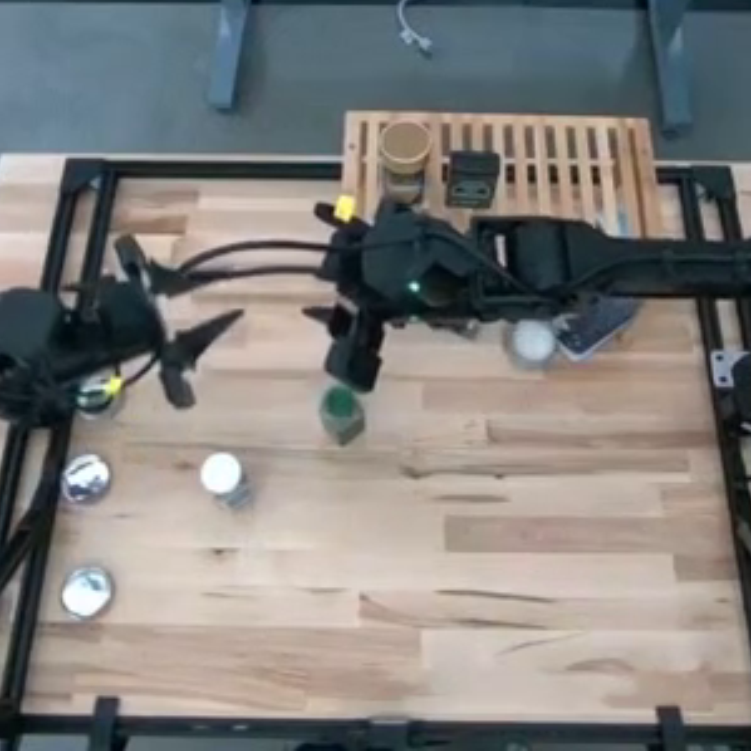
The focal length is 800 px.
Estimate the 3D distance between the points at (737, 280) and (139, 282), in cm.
55.9
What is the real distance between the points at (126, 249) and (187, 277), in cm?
6.4
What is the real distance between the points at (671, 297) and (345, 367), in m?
0.276
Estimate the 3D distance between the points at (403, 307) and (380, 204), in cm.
11.3
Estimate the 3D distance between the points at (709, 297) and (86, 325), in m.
0.567
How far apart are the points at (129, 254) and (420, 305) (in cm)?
31.1
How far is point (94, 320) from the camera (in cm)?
77.2
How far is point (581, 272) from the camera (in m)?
0.615
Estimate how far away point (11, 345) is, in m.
0.687
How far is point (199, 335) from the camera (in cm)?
79.0
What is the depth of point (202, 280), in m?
0.816
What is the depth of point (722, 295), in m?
0.651
